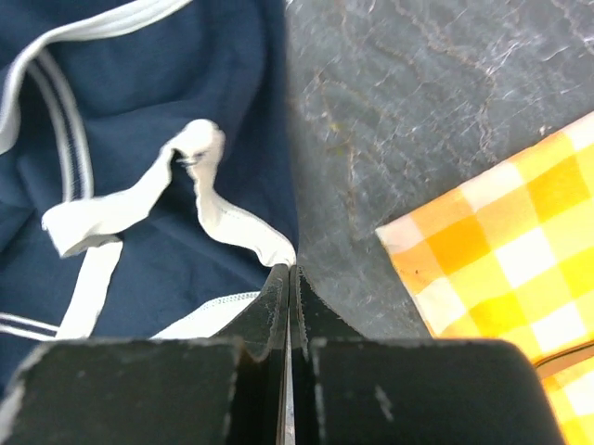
The sideways direction that takes the gripper away from the underwear at [140, 103] is right.
The side of the image the underwear at [140, 103] must move toward to reach the checked cloth at [501, 241] is the right.
Sliding the underwear at [140, 103] over to the checked cloth at [501, 241] would move it in the image in this vertical direction: down.
